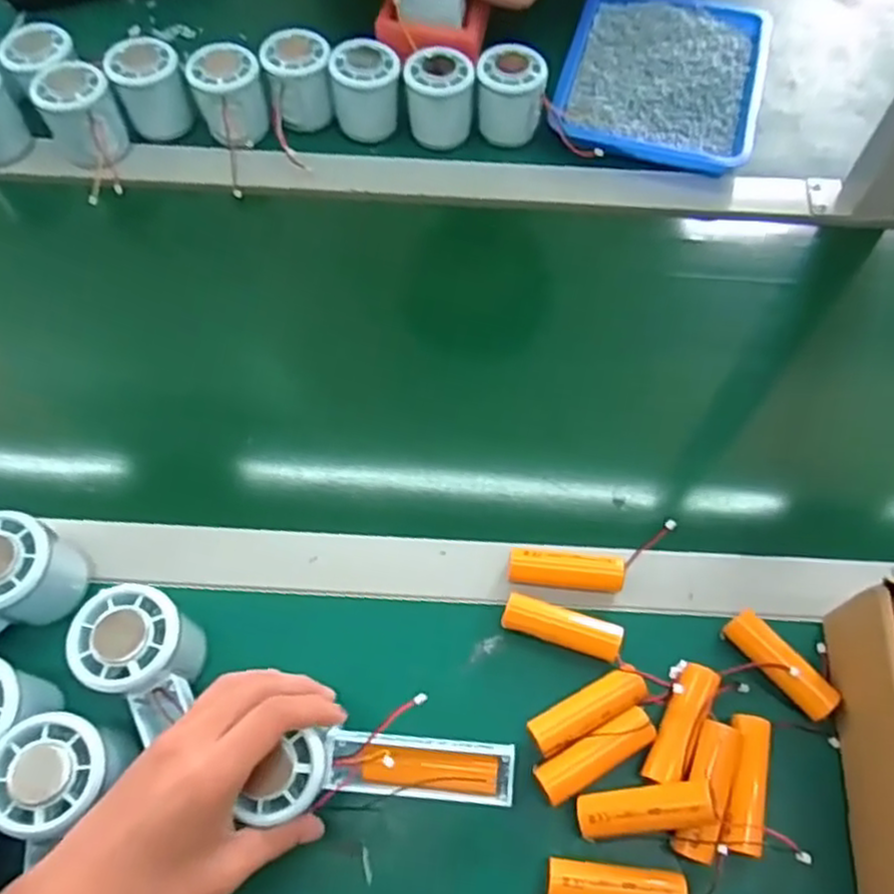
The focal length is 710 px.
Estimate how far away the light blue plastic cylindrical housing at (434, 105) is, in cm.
60.9
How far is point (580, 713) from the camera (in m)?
0.401
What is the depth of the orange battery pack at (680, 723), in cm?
40.8
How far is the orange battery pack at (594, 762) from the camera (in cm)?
40.2
